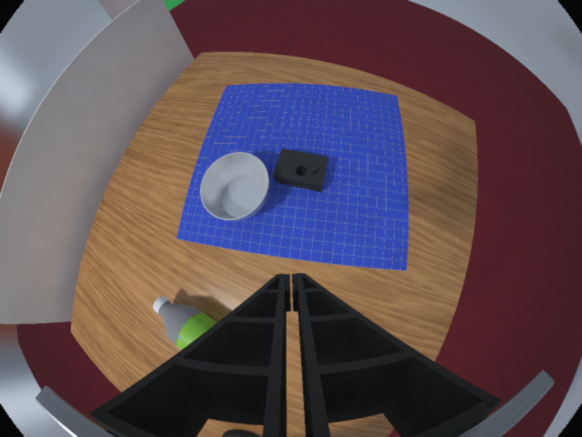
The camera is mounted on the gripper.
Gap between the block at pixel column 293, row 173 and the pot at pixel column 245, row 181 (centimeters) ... 1.0
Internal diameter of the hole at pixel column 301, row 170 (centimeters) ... 1.7
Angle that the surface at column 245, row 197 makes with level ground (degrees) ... 0
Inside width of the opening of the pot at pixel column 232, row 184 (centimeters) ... 10.1
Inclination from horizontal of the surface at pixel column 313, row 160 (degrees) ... 0
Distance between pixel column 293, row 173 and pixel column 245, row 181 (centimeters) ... 8.4
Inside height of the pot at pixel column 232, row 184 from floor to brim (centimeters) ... 4.9
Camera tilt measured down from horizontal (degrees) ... 75
